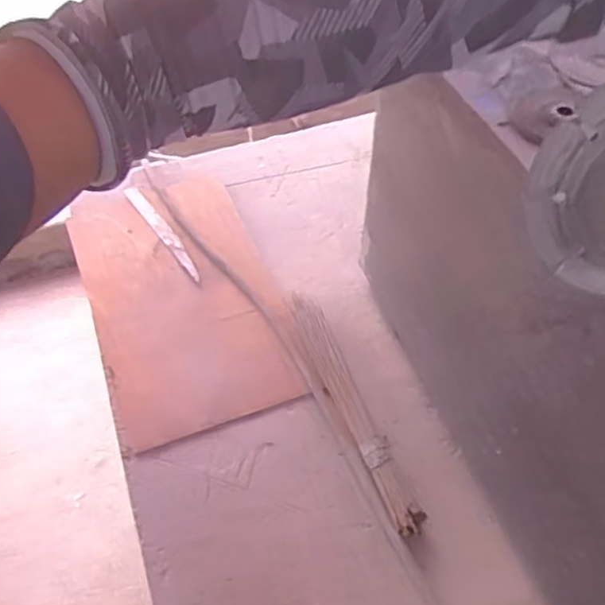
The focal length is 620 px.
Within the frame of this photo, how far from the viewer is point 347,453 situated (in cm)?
85.4

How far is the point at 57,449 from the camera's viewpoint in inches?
69.54

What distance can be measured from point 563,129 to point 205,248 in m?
0.85

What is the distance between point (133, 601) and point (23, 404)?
72.8 centimetres

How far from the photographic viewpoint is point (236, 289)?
3.405ft

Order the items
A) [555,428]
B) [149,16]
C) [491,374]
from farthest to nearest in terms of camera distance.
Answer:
[491,374], [555,428], [149,16]

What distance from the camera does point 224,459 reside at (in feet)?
2.79

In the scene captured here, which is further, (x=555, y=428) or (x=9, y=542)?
(x=9, y=542)

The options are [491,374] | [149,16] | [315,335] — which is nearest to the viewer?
[149,16]

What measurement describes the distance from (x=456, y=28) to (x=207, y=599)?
2.218 ft

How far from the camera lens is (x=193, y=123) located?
0.31 m

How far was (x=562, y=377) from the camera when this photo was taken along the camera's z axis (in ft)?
1.89

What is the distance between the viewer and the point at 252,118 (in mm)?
321

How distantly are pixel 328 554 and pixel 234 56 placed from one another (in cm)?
64.4

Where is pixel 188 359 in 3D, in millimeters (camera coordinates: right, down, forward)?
(-178, 89, 960)

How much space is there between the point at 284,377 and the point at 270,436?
0.10 metres

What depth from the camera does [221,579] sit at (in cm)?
74.2

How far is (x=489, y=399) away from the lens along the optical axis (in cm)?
73.1

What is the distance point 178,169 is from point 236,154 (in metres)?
0.13

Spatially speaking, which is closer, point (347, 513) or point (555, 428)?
point (555, 428)

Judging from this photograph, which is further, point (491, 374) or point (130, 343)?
point (130, 343)

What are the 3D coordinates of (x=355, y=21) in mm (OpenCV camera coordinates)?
(23, -121, 282)

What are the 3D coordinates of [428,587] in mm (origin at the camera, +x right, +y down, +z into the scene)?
(155, 350, 745)
